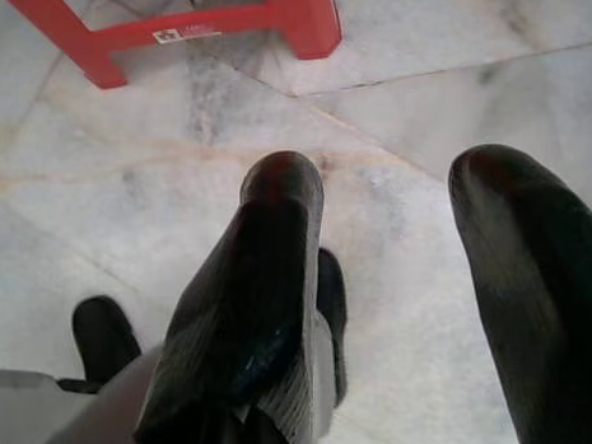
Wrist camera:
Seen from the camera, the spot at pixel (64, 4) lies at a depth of 48.9cm.
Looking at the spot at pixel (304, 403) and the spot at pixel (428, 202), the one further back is the spot at pixel (428, 202).
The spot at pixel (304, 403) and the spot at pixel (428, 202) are 58.3cm apart.
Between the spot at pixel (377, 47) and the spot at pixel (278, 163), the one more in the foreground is the spot at pixel (278, 163).
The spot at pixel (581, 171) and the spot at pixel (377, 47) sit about 29.4cm from each other.
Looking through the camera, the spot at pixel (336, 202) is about 64.6cm away.
